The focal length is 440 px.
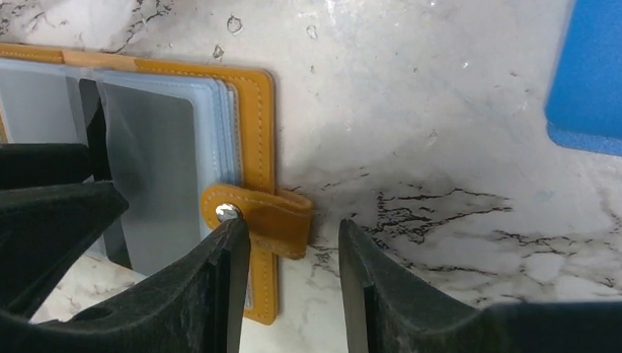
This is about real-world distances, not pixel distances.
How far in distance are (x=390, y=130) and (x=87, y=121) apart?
12.4 centimetres

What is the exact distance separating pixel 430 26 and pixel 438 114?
0.078 ft

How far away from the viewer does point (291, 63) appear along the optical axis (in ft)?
0.456

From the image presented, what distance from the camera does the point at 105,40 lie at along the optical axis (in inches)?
6.76

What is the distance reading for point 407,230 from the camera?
14.2cm

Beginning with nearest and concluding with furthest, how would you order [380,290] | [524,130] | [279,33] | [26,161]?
[380,290], [524,130], [279,33], [26,161]

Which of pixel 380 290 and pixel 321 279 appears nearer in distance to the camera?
pixel 380 290

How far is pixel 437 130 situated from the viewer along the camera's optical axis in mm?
126

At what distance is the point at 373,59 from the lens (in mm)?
127

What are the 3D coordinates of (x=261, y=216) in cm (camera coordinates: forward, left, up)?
(15.3, 1.7, -1.4)

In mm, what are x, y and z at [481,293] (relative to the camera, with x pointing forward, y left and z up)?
(138, -53, -37)

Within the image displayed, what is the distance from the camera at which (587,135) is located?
10.8 cm

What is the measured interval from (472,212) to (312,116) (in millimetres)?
57

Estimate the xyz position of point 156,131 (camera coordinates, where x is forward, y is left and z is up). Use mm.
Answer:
(162, 57, 17)

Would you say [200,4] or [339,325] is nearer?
[200,4]

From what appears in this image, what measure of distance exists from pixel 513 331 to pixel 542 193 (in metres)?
0.099

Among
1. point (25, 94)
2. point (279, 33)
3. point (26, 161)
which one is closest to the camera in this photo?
point (279, 33)

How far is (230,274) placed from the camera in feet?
0.363

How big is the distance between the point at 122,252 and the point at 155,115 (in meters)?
0.075

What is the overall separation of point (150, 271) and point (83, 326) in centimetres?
14.0

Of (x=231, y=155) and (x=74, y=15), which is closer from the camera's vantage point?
(x=231, y=155)

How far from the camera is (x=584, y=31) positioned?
10.0 centimetres

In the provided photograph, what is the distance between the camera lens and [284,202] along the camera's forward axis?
0.149 m
